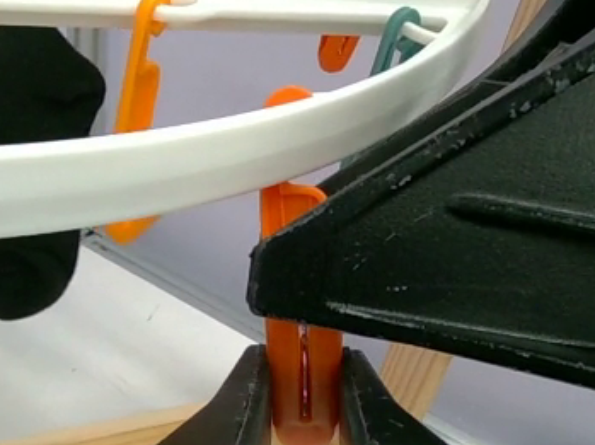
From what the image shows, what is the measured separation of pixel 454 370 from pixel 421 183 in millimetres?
644

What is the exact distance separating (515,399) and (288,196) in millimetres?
620

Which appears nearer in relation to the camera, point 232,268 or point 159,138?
point 159,138

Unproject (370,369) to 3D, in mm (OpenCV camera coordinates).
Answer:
(14, 28, 127)

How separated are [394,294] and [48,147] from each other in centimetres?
6.1

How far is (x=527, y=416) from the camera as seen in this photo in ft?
2.245

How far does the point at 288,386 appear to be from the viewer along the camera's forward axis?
13.1 cm

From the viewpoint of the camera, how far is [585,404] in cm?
64.8

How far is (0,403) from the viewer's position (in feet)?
1.985

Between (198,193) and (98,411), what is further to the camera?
(98,411)

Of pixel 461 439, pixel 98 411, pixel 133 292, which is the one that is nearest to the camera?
pixel 98 411

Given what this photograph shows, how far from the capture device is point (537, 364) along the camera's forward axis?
3.94 inches

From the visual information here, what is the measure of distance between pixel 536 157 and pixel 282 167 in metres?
0.052

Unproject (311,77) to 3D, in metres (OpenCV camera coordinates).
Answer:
(0.014, -0.142, 0.674)

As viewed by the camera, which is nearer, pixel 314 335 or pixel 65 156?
pixel 65 156

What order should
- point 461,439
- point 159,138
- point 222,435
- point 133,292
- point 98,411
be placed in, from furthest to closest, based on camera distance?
1. point 133,292
2. point 461,439
3. point 98,411
4. point 159,138
5. point 222,435

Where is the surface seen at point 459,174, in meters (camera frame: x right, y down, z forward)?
(0.025, -0.007, 0.104)

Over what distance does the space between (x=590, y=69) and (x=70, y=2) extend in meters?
0.127

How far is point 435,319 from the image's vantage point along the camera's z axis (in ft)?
0.346

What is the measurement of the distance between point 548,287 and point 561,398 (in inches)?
24.61

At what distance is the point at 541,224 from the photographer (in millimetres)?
102

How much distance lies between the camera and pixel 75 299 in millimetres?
745

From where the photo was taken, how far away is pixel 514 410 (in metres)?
0.689
